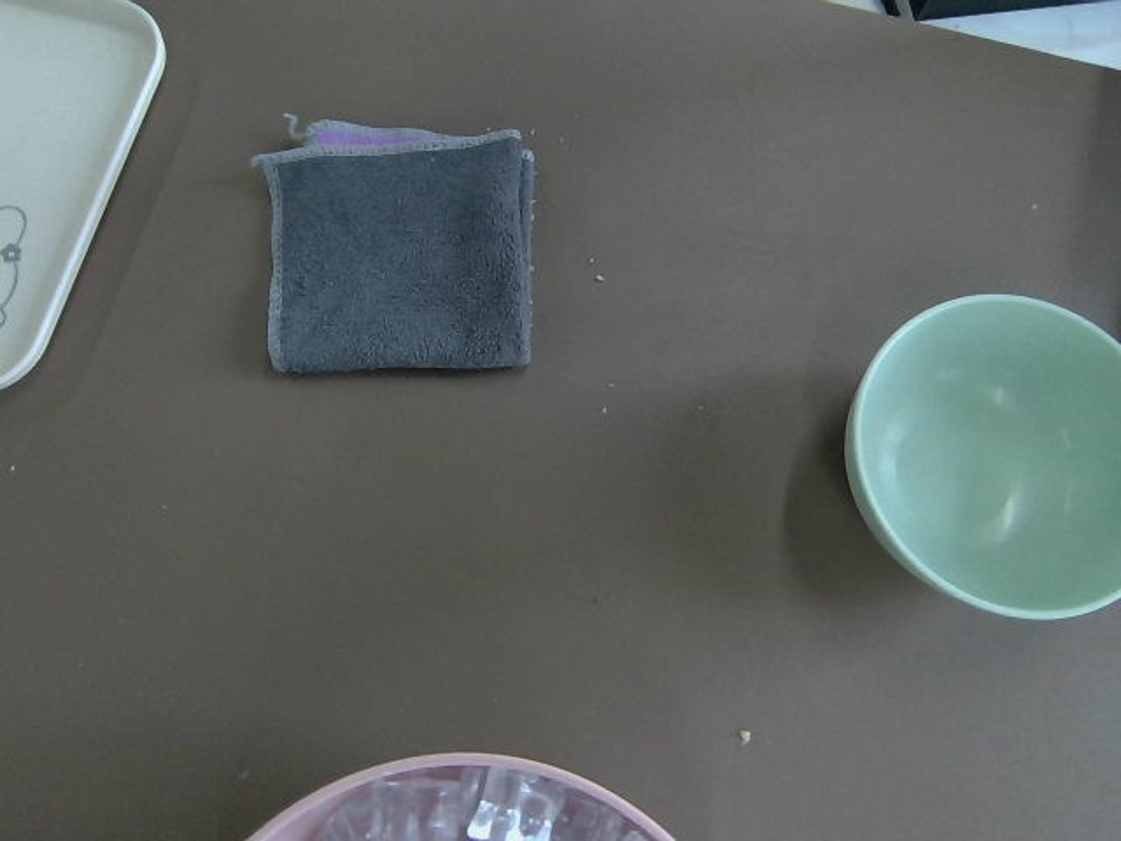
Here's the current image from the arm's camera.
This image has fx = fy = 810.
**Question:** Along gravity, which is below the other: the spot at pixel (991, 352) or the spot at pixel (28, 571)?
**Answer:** It's the spot at pixel (28, 571).

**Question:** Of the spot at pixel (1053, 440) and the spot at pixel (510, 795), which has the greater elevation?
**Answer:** The spot at pixel (510, 795) is higher.

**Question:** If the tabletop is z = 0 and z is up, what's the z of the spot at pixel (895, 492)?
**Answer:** Its height is 16 millimeters.

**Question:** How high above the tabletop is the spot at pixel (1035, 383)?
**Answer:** Its height is 33 millimeters.

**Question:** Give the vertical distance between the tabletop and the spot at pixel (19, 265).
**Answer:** It's 0 millimeters up.

